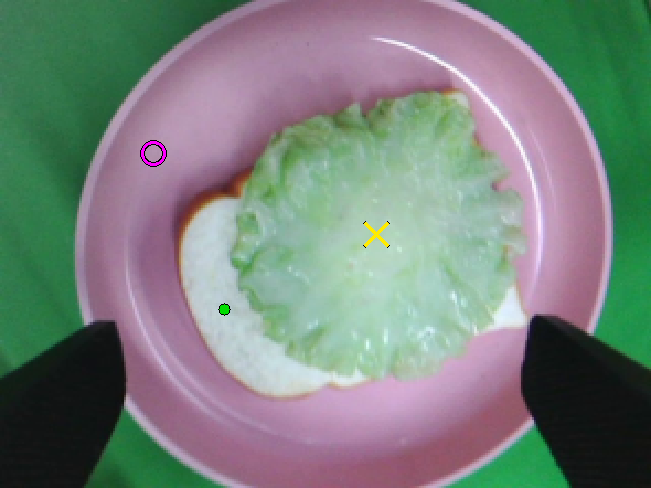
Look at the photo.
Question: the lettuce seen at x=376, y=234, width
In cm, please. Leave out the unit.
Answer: 11.4

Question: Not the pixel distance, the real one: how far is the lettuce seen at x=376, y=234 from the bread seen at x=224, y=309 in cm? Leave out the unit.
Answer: 6.6

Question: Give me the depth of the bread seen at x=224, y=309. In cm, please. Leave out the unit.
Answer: 19.4

